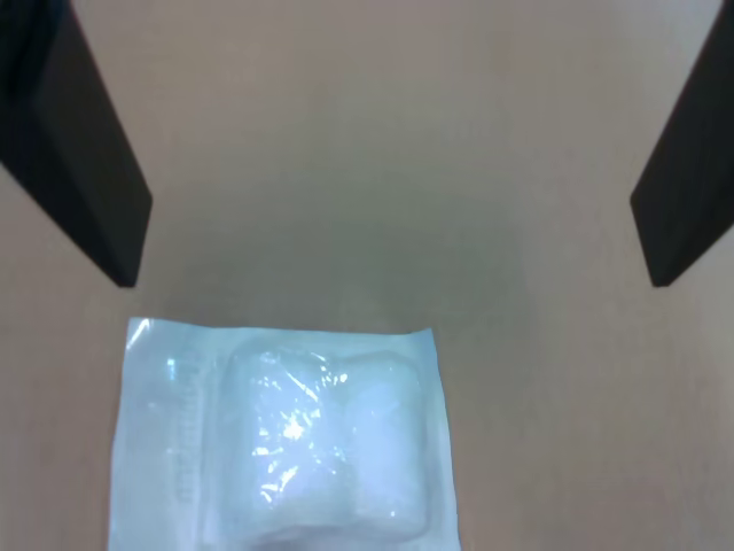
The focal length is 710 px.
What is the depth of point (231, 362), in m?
0.172
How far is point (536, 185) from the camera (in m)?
0.252
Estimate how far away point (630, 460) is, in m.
0.202
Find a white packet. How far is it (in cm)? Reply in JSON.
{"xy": [264, 439], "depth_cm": 15.7}
